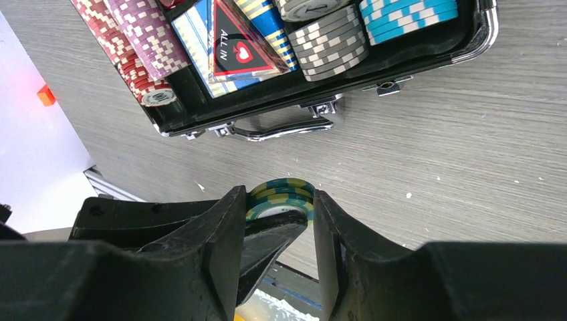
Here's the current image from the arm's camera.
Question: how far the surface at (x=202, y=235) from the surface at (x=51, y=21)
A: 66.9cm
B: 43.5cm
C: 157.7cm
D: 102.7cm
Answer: B

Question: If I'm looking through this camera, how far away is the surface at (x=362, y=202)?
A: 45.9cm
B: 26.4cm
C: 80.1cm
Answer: B

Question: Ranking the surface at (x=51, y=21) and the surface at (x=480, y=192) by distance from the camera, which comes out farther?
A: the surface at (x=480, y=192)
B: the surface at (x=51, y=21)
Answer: B

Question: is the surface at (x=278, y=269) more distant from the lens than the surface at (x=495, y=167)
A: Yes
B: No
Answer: A

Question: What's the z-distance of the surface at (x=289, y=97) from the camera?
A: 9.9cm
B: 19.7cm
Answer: B

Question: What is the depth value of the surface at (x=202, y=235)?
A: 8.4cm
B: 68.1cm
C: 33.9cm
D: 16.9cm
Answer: A

